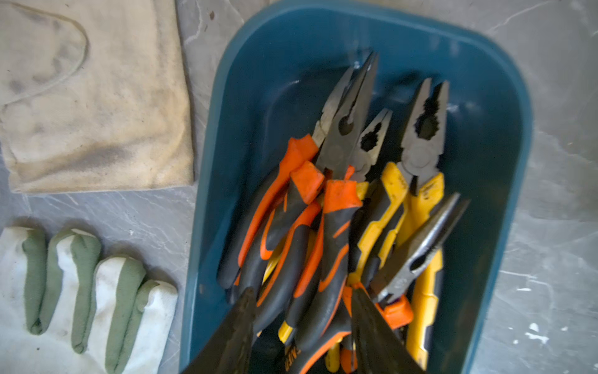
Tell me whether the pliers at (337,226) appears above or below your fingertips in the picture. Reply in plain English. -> The pliers at (337,226) appears above the fingertips in the picture.
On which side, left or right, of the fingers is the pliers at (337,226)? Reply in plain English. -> In this image, the pliers at (337,226) sits on the gripper's right.
